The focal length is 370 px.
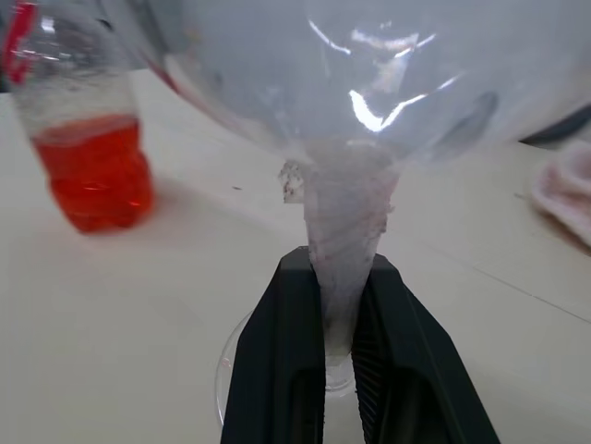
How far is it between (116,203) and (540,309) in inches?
10.43

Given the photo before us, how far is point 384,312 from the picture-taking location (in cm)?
6.6

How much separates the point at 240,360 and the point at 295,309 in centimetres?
1.3

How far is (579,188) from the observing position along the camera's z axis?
0.242 m

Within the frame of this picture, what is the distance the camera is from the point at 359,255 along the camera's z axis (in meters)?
0.066

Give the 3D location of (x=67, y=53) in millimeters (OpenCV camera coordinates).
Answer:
(-121, -93, 193)

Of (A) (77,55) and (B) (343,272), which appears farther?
(A) (77,55)

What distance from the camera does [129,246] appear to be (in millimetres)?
229

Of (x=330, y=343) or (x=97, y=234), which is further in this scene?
(x=97, y=234)

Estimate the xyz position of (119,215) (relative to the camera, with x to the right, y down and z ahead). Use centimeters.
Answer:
(-11.6, -0.7, 24.4)

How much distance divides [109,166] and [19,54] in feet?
0.237

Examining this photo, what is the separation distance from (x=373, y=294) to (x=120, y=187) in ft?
0.706

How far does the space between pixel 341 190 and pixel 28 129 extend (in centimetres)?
21.4

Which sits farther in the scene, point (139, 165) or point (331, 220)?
point (139, 165)

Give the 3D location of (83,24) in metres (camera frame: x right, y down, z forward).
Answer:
(-0.117, -0.113, 0.200)

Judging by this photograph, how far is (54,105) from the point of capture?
0.643 feet

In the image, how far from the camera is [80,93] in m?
0.203

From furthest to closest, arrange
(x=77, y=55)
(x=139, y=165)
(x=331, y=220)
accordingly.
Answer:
(x=139, y=165), (x=77, y=55), (x=331, y=220)

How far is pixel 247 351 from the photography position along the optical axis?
2.43 inches

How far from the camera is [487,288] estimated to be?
21.2 cm

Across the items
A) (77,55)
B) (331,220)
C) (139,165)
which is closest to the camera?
(331,220)

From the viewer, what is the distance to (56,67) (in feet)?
0.627
